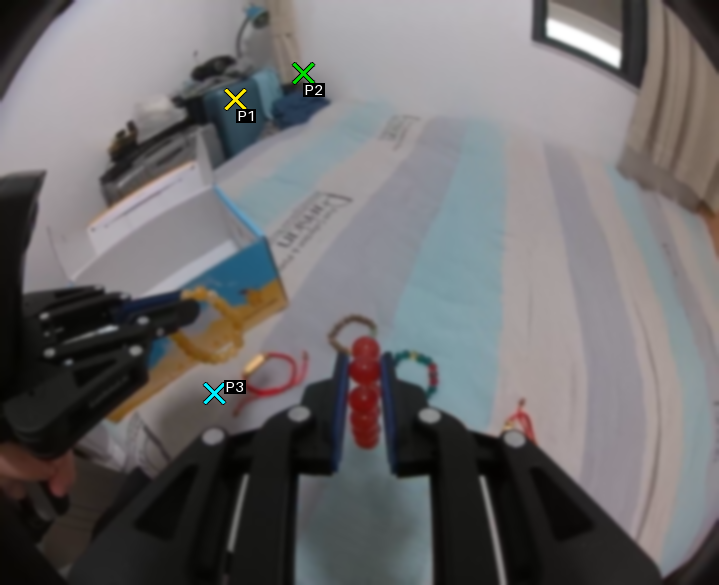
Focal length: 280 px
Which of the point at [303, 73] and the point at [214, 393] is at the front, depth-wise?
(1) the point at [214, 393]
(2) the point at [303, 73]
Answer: 1
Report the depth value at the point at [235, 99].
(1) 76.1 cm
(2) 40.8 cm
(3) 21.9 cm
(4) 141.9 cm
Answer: 1
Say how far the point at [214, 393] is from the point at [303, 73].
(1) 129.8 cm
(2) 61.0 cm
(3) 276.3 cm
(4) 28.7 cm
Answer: 1
